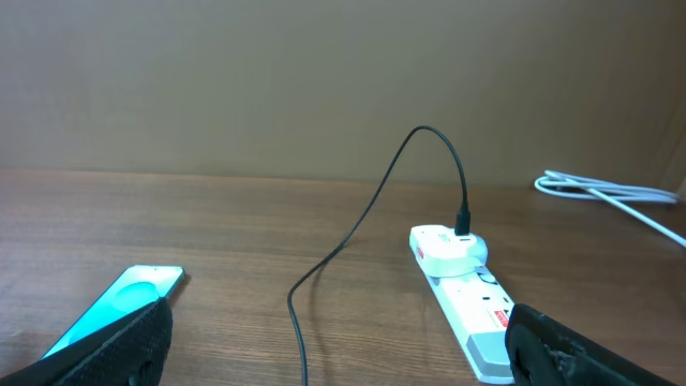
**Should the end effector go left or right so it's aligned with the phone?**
left

